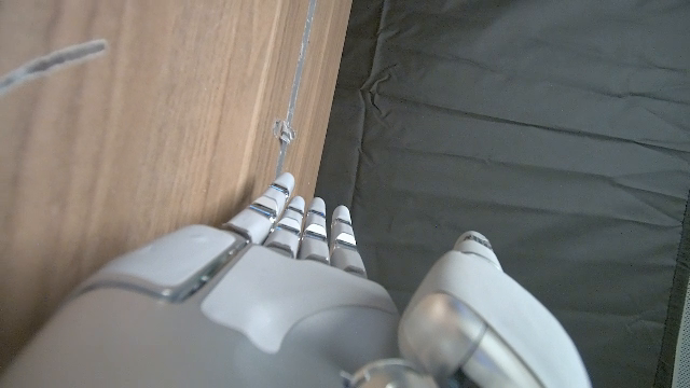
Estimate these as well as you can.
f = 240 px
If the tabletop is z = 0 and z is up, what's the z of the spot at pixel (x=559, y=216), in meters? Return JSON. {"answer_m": 0.54}
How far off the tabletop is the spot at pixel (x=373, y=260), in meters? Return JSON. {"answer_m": 0.15}
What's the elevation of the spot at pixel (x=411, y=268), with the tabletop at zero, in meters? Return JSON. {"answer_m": 0.24}
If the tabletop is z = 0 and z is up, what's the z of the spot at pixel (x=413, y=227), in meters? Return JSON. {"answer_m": 0.23}
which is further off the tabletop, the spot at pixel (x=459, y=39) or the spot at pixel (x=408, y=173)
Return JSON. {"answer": "spot at pixel (x=459, y=39)"}
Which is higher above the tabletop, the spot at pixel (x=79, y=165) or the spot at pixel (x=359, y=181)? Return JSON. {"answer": "spot at pixel (x=359, y=181)"}
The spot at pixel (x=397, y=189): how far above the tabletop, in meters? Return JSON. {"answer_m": 0.18}
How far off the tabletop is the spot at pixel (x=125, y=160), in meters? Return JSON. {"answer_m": 0.00}
